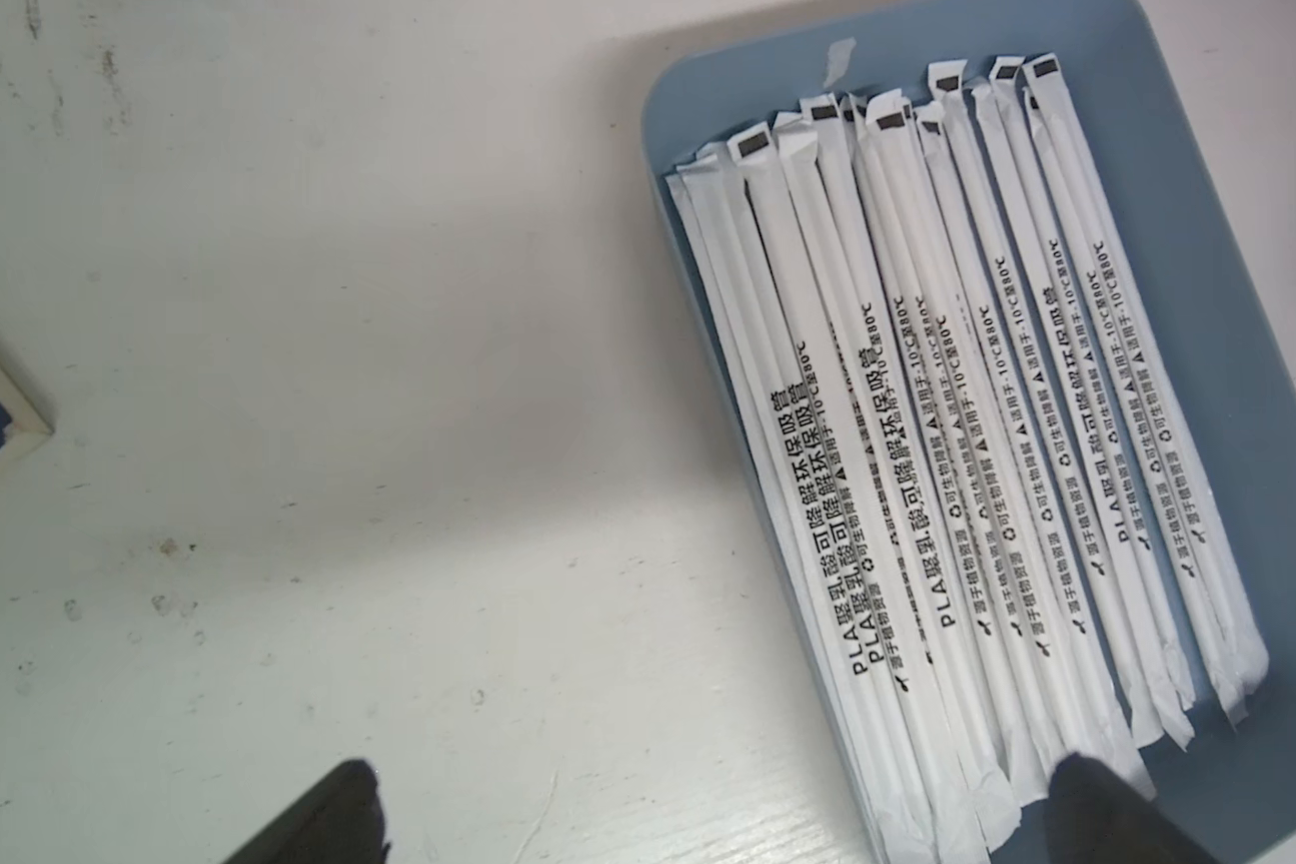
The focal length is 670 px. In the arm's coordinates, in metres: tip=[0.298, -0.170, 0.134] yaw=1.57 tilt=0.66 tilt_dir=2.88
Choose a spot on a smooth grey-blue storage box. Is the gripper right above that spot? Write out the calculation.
Smooth grey-blue storage box: pixel (1176, 237)
Spot straight below the gripper: (658, 647)
Error right in the picture: about 0.183 m
Error up in the picture: about 0.132 m
Picture right, in the arm's axes = (cos(yaw), sin(yaw)) = (cos(1.57), sin(1.57)) = (0.001, 1.000)
Picture up, in the arm's axes = (-sin(yaw), cos(yaw)) = (-1.000, 0.001)
Move = error right * picture right + error up * picture up = 0.183 * (0.001, 1.000) + 0.132 * (-1.000, 0.001) = (-0.132, 0.183) m
New position = tip + move = (0.298, -0.170) + (-0.132, 0.183) = (0.166, 0.013) m
Length of the move = sqrt((-0.132)^2 + 0.183^2) = 0.226 m
Lined up (within 0.02 m)? 0.226 >= 0.02, so no
